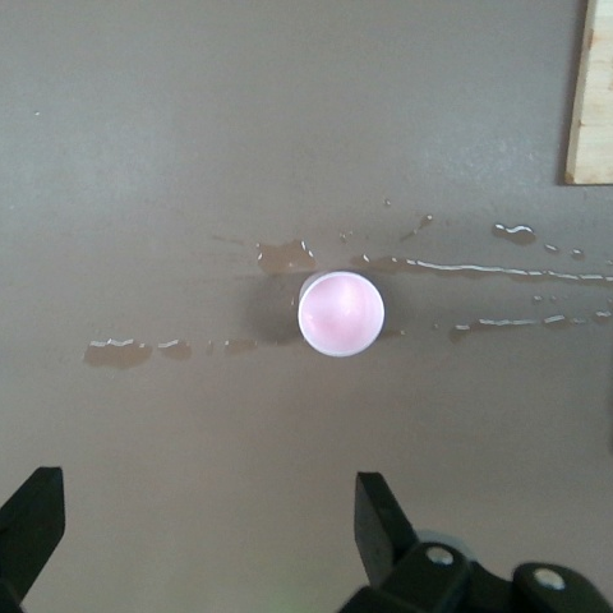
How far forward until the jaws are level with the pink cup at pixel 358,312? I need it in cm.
31.6 cm

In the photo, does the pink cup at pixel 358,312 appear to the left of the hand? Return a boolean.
False

